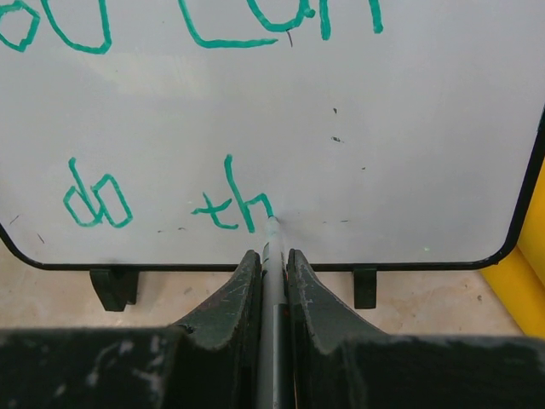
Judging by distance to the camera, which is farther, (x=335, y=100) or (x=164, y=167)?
(x=164, y=167)

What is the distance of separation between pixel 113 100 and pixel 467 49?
15.8 centimetres

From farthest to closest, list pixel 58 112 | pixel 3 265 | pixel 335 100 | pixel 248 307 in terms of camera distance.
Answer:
pixel 3 265, pixel 58 112, pixel 335 100, pixel 248 307

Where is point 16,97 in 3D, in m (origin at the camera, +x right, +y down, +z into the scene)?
(-0.126, -0.053, 0.185)

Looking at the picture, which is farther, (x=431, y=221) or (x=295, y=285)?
(x=431, y=221)

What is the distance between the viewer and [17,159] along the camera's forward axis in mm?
207

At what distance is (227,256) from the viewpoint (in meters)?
0.224

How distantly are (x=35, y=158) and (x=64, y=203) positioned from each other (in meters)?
0.030

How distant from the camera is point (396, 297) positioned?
23.3cm

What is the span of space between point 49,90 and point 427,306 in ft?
0.798

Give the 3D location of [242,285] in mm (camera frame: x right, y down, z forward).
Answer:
(-8, 22, 102)

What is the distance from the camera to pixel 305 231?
206mm

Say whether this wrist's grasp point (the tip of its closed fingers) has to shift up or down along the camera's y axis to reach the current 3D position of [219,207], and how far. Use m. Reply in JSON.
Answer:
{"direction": "up", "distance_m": 0.020}

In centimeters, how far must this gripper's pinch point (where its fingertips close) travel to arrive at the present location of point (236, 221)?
6.5

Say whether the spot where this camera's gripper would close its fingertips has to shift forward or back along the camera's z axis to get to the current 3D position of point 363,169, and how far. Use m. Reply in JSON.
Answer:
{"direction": "forward", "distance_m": 0.031}

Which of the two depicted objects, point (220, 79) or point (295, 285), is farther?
point (220, 79)

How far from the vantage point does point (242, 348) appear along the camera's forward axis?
0.069 m

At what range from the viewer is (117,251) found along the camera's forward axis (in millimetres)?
235

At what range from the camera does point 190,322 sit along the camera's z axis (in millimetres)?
77

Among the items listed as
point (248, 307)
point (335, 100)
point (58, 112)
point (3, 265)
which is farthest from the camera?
point (3, 265)

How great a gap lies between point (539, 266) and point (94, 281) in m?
0.259

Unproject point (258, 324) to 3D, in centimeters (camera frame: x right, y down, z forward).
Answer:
(-0.4, 3.3, 10.2)

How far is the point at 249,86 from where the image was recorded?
165 millimetres

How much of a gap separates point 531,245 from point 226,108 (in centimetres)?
17.6

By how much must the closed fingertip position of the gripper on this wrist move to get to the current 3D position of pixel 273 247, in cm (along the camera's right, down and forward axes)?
(-0.2, -0.2, 1.7)

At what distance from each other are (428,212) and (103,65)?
172mm

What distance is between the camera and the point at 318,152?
0.178 meters
